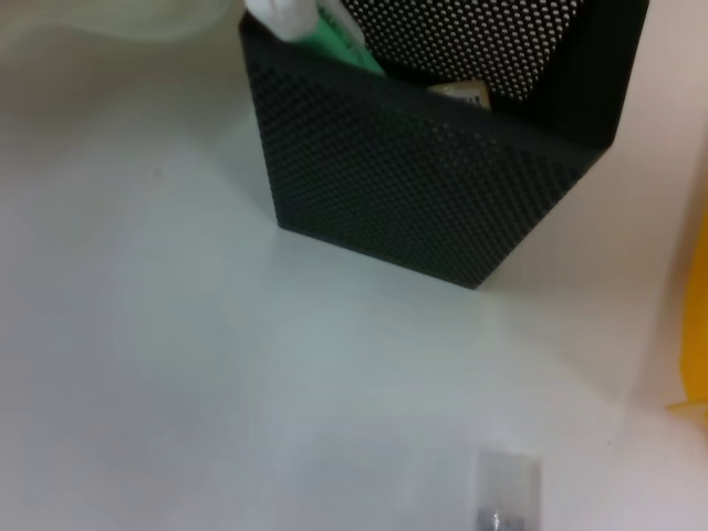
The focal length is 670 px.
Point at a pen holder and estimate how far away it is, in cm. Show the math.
Pixel: (389, 170)
Edge pixels: (262, 143), (611, 143)
Size in pixels = 611 - 262 = 349 px
Actual size ≈ 8.0 cm
Distance = focal length * actual size / size in pixels = 670 * 8.0 / 349 = 15.4 cm
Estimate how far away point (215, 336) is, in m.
0.219
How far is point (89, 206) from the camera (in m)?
0.229
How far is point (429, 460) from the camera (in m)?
0.211
